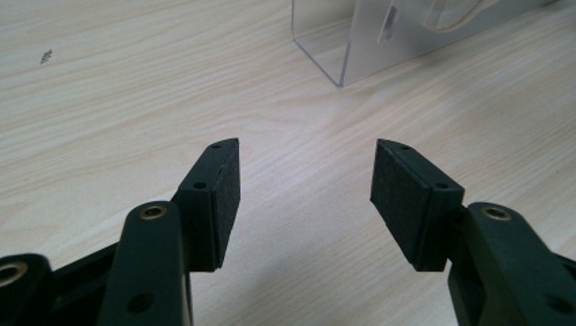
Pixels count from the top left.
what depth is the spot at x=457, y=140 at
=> 0.181 meters.
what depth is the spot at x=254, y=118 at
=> 0.186 meters.
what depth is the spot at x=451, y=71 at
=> 0.215 meters.
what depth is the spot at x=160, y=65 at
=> 0.212 meters.
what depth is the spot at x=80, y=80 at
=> 0.202 meters.
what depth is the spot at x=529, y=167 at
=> 0.171 meters.
